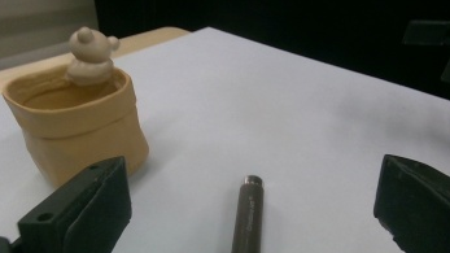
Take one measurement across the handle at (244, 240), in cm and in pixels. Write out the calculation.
Real span ≈ 1.8 cm
Edge pixels: (232, 240), (260, 242)
Span in the image = √((260 − 232)² + (242 − 240)²) = 28 px
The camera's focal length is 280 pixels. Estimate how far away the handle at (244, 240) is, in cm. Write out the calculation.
Distance = focal length × real span ÷ span in the image = 280 × 1.8 ÷ 28 = 18.0 cm
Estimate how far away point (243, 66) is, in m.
0.443
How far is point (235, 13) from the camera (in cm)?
120.5
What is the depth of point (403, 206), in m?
0.082
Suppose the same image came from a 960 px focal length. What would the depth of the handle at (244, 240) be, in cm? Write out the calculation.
Distance = focal length × real span ÷ span in the image = 960 × 1.8 ÷ 28 = 61.7 cm
